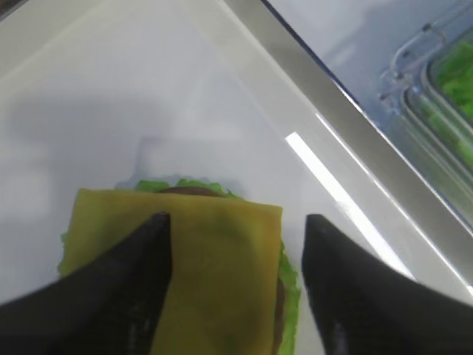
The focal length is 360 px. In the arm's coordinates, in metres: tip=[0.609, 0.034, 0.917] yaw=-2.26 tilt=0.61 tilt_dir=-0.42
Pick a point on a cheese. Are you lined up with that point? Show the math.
Cheese: pixel (200, 266)
Going straight down, the gripper lands at: (246, 240)
Offset right in the picture ≈ -0.018 m
Offset up in the picture ≈ -0.010 m
Picture right, in the arm's axes = (cos(yaw), sin(yaw)) = (cos(-2.26), sin(-2.26)) = (-0.636, -0.772)
Picture up, in the arm's axes = (-sin(yaw), cos(yaw)) = (0.772, -0.636)
Move = offset right × picture right + offset up × picture up = -0.018 × (-0.636, -0.772) + (-0.010) × (0.772, -0.636) = (0.004, 0.020) m
Goal = tip + move = (0.609, 0.034) + (0.004, 0.020) = (0.613, 0.054) m
Distance to move = √(0.004² + 0.020²) = 0.02040 m
Lined up (within 0.02 m)? 0.02040 ≥ 0.02, so no
